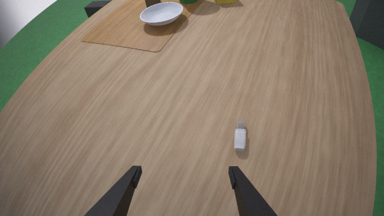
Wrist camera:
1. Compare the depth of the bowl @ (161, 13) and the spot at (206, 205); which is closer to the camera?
the spot at (206, 205)
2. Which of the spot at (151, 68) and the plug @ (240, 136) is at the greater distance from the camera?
the spot at (151, 68)
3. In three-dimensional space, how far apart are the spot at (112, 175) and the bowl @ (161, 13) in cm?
45 cm
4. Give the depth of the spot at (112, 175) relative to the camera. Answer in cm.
27 cm
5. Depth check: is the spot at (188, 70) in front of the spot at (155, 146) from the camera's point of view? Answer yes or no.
no
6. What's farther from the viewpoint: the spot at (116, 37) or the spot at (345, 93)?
the spot at (116, 37)
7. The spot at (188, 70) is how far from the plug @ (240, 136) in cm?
17 cm
